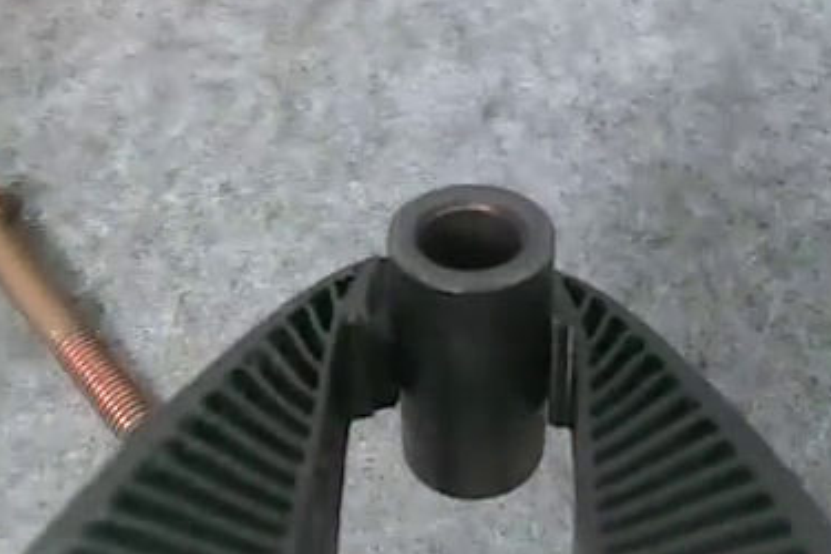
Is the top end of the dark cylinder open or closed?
The top end of the dark cylinder is open.

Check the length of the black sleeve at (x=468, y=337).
0.04m.

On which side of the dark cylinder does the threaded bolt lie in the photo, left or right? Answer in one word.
Left

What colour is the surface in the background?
Mottled grey

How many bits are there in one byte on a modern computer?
Eight bits

